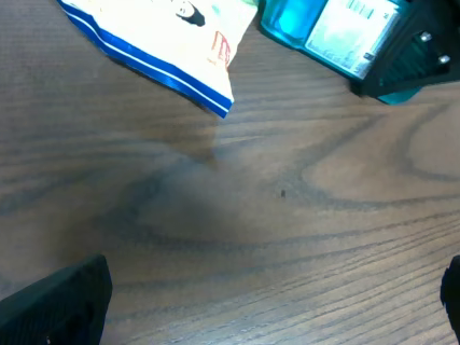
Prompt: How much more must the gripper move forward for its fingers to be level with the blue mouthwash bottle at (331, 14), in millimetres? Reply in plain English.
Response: The remaining forward travel before the fingers are even with the blue mouthwash bottle at (331, 14) is 202 millimetres.

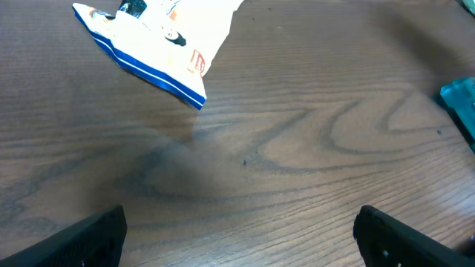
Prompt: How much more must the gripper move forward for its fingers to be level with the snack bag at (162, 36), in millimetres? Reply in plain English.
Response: The remaining forward travel before the fingers are even with the snack bag at (162, 36) is 131 millimetres.

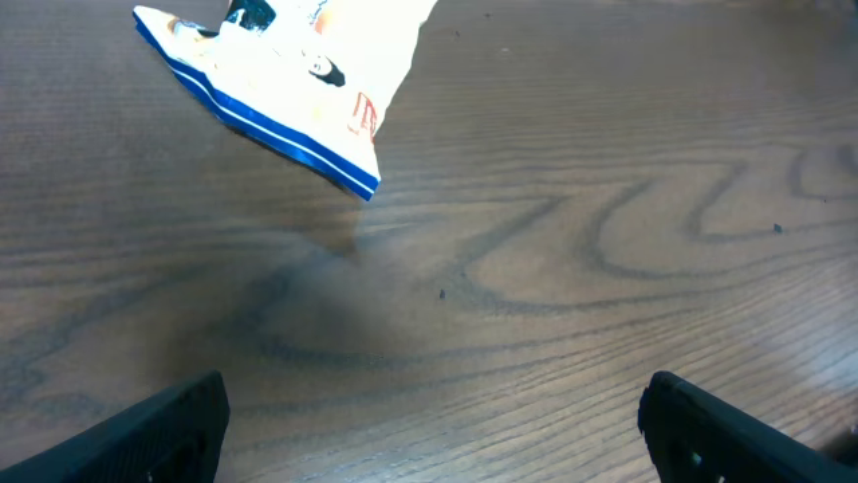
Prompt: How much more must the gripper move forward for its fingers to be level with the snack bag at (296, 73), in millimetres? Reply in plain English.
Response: The remaining forward travel before the fingers are even with the snack bag at (296, 73) is 131 millimetres.

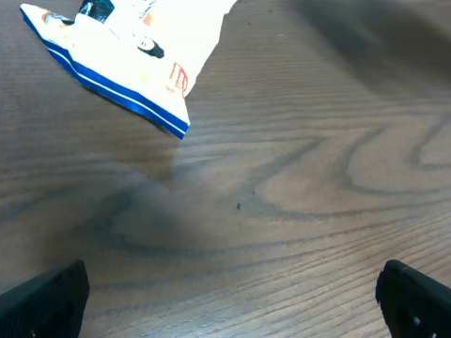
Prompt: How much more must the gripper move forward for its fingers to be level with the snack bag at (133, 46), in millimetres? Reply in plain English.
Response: The remaining forward travel before the fingers are even with the snack bag at (133, 46) is 131 millimetres.

